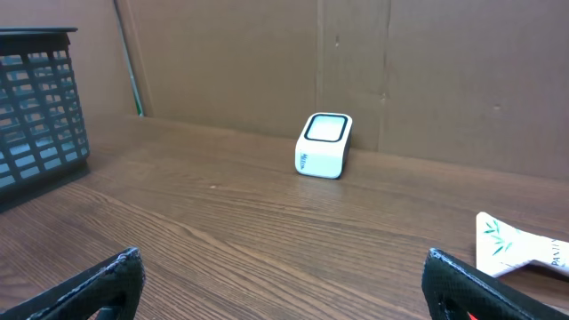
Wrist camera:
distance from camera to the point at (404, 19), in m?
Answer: About 0.515 metres.
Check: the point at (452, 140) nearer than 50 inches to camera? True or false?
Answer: True.
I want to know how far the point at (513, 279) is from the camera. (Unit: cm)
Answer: 30.8 centimetres or so.
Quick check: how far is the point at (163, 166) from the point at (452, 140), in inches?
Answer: roughly 23.1 inches
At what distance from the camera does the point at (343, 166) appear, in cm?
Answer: The point at (343, 166) sits about 53.3 centimetres away.
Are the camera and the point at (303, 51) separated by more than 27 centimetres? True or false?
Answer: True.
